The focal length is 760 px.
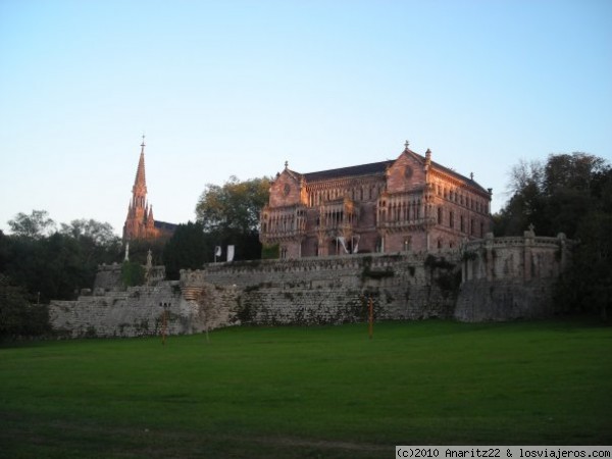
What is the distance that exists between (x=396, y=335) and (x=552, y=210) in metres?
29.1

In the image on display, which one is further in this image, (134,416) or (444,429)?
(134,416)

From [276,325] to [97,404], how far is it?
3869 cm

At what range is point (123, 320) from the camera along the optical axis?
61188 mm

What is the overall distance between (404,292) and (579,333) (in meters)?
20.6

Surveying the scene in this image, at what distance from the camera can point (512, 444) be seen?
45.2 ft

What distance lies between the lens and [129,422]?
17219mm

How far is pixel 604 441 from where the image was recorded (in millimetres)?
13734

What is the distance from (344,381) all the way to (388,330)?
963 inches

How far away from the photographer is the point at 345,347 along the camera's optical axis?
35.3 m

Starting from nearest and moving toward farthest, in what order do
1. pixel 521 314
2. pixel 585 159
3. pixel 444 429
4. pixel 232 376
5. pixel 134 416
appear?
pixel 444 429, pixel 134 416, pixel 232 376, pixel 521 314, pixel 585 159

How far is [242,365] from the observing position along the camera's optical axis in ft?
93.2

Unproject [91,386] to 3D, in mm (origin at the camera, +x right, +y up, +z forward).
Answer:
(-6783, -4946, 23969)

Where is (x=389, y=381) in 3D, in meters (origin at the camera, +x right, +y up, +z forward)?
(2.44, -4.48, 22.31)

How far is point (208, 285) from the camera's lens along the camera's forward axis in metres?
59.8

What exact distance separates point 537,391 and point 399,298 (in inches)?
1434

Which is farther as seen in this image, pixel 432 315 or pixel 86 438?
pixel 432 315

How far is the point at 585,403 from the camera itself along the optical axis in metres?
17.4

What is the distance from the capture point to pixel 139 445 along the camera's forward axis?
48.4 ft

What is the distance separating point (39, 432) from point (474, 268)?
39432 millimetres

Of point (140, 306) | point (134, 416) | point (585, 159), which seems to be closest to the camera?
point (134, 416)

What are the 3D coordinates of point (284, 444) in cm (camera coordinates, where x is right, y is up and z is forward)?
(-42, -414, 1463)
